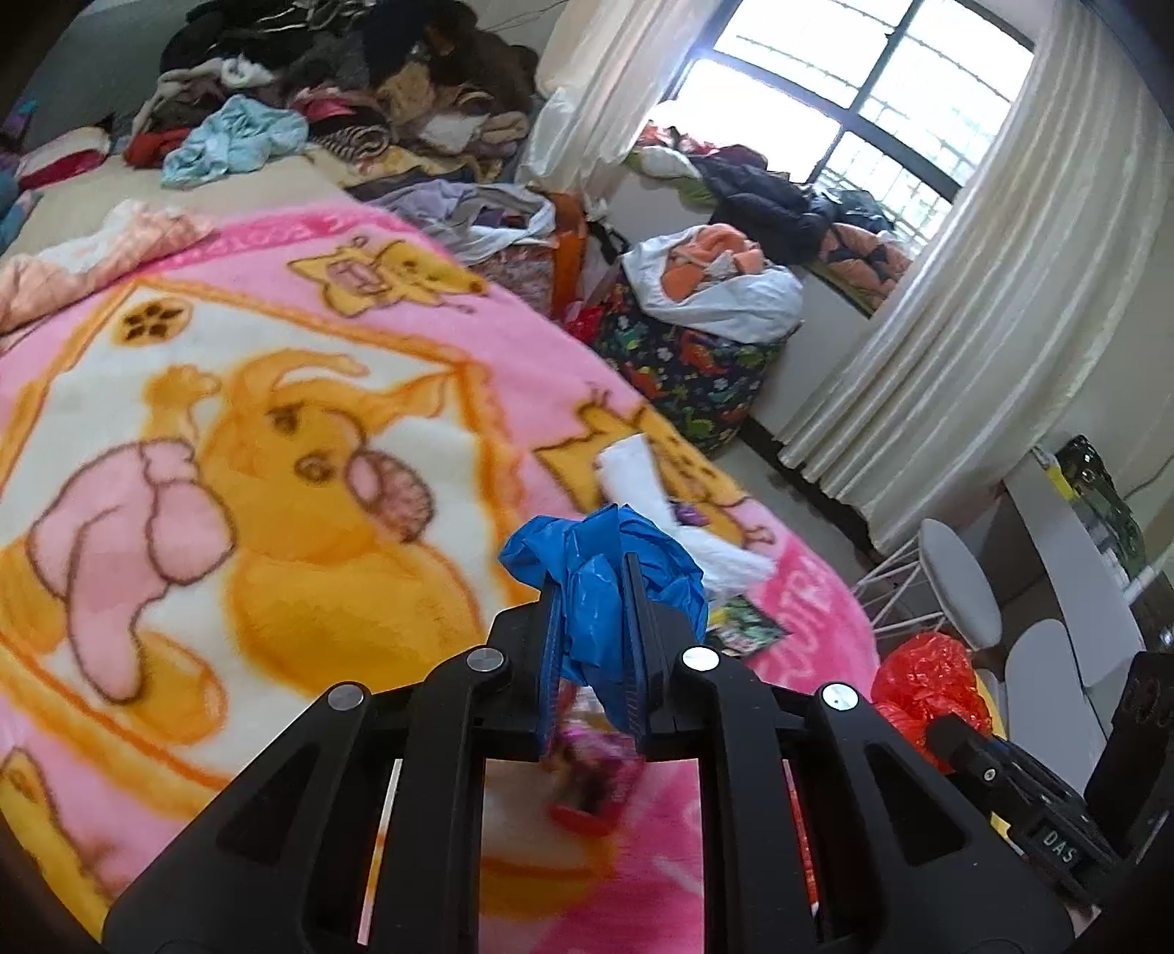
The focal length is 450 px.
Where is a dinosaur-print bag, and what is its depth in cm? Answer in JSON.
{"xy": [703, 379], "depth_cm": 112.9}
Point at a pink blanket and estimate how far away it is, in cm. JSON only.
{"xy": [275, 455], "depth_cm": 23.4}
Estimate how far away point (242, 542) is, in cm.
18.6
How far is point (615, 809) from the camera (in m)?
0.153
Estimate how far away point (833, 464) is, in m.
1.309
